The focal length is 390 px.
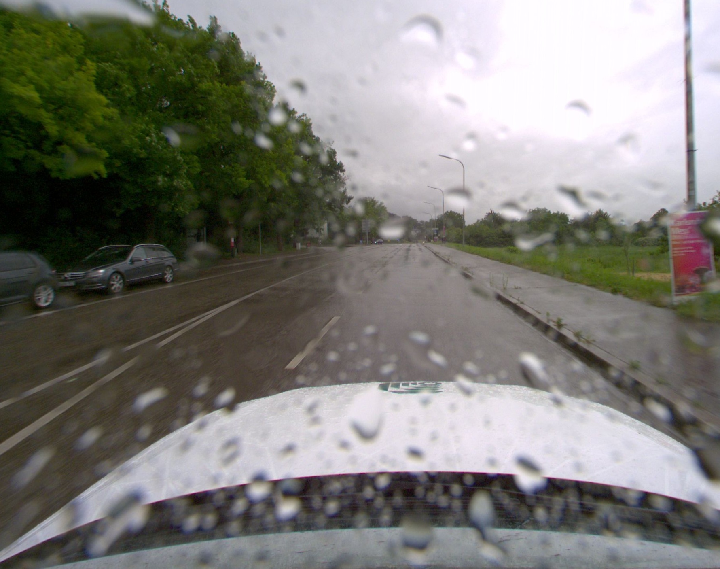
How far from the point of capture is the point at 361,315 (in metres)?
7.72

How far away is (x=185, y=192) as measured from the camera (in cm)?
1777

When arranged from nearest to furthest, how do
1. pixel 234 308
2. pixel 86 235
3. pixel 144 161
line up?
1. pixel 234 308
2. pixel 144 161
3. pixel 86 235

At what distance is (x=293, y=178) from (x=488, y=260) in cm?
1432

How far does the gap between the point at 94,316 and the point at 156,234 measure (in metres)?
18.8

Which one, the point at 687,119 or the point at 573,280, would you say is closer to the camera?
the point at 687,119

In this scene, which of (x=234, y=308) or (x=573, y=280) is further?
(x=573, y=280)

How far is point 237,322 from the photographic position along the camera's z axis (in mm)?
7426

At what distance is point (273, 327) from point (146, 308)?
402 cm

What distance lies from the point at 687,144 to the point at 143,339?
950cm

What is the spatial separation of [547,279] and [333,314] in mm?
6865

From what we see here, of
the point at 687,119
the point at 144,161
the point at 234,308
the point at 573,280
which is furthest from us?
the point at 144,161

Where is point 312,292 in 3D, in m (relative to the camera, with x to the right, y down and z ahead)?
(-1.25, 0.18, 10.89)

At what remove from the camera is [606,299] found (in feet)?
24.5

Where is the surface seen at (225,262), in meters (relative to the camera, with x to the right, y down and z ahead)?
(-8.97, -1.61, 27.86)

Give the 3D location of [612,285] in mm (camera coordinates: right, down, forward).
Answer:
(5779, 51, 8459)

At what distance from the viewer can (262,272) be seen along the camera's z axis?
17.5 metres

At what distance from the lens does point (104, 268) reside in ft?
40.5

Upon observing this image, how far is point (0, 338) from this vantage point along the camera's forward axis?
7.05 m

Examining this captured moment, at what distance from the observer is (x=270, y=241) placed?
47.2m

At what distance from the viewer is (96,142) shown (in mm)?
14059

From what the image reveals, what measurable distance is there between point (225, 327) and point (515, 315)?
16.9 feet

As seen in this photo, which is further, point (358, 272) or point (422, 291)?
point (358, 272)
